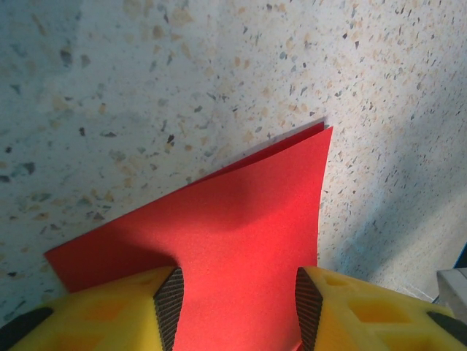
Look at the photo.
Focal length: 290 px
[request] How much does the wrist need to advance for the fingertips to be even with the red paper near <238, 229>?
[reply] 1.4 cm
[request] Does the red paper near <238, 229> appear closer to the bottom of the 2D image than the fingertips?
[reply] no
